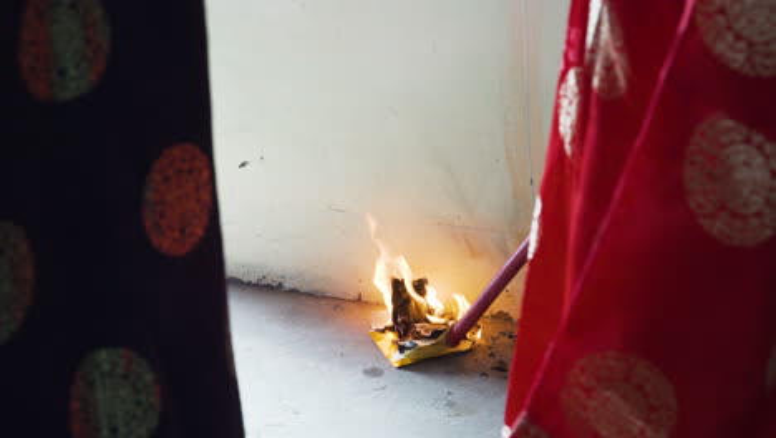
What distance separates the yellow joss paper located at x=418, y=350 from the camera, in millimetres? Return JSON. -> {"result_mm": 2632}
